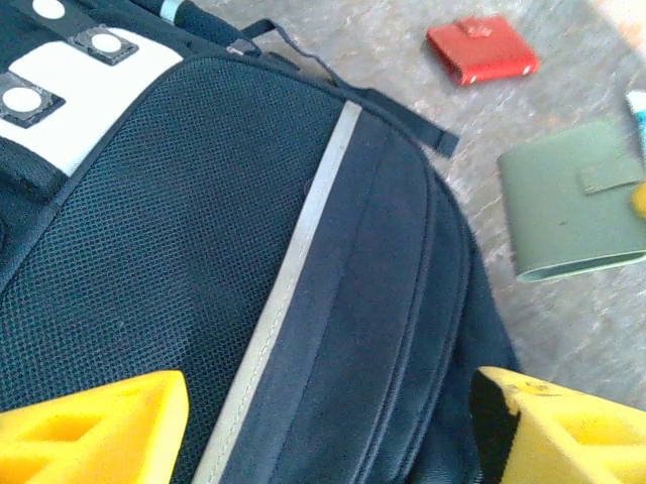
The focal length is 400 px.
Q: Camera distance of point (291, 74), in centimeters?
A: about 21.7 cm
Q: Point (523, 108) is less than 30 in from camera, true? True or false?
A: true
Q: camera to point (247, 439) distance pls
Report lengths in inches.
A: about 5.9 in
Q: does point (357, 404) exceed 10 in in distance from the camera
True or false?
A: false
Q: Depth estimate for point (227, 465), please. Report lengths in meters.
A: about 0.146 m
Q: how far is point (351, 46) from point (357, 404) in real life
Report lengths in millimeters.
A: about 349 mm
